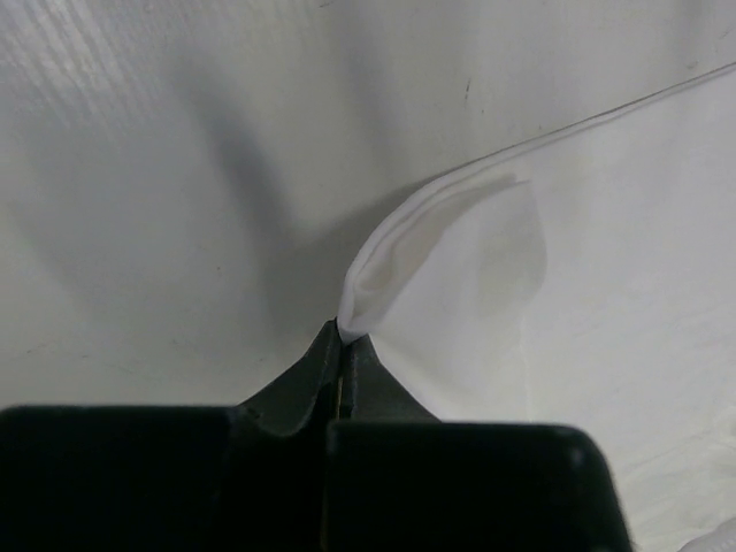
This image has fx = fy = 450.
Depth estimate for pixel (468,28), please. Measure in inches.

around 5.7 in

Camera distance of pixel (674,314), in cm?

around 27.4 cm

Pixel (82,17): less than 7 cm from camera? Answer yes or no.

no

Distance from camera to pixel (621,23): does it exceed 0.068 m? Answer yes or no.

yes

